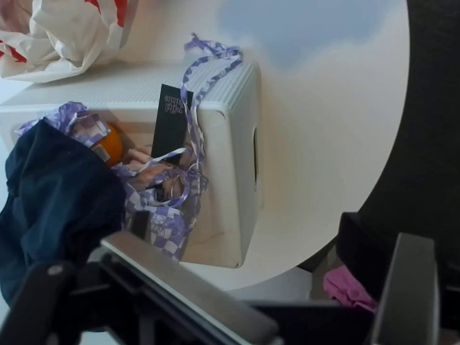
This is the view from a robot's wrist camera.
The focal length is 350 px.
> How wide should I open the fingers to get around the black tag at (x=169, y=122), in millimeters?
38 mm
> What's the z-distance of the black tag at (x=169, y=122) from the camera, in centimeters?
41.9 cm
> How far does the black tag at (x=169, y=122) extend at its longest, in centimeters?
8.0 cm
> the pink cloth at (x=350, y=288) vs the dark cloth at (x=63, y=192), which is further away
the pink cloth
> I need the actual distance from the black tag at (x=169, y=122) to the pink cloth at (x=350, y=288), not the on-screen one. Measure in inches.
44.1 in
